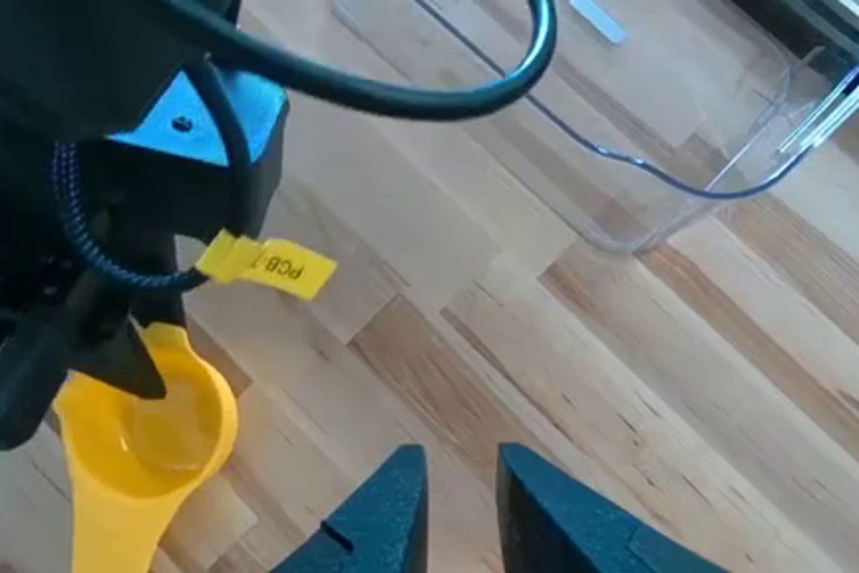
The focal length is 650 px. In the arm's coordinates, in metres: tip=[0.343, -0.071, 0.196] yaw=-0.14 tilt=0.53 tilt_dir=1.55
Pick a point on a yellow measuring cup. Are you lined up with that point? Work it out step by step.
Yellow measuring cup: at (148, 446)
Going straight down, the gripper lands at: (455, 468)
Error right in the image ≈ -0.150 m
Error up in the image ≈ 0.009 m
Image right, in the arm's axes = (cos(yaw), sin(yaw)) = (cos(-0.14), sin(-0.14)) = (0.990, -0.140)
Image up, in the arm's axes = (-sin(yaw), cos(yaw)) = (0.140, 0.990)
Move = error right × image right + error up × image up = -0.150 × (0.990, -0.140) + 0.009 × (0.140, 0.990) = (-0.147, 0.030) m
New position = tip + move = (0.343, -0.071) + (-0.147, 0.030) = (0.196, -0.041) m
Distance to move = √((-0.147)² + 0.030²) = 0.150 m
Lined up (within 0.02 m)? 0.150 ≥ 0.02, so no
